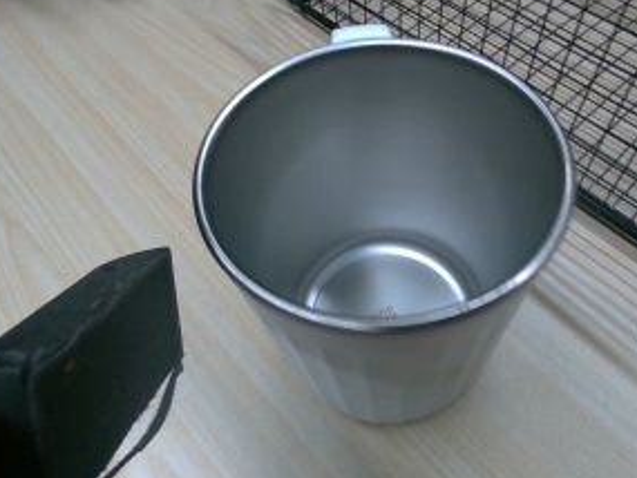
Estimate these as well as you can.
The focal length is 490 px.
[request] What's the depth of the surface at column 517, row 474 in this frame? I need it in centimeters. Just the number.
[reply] 15.8
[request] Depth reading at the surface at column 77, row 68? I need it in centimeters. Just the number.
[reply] 31.4
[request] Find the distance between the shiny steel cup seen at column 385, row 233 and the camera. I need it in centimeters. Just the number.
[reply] 19.5
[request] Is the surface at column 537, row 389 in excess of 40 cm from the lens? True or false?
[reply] False
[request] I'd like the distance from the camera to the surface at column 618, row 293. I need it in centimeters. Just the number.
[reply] 18.6
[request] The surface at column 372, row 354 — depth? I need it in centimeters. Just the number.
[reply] 11.0
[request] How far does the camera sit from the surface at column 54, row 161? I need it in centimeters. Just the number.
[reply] 27.2
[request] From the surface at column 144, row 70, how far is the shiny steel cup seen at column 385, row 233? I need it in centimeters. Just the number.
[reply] 19.9
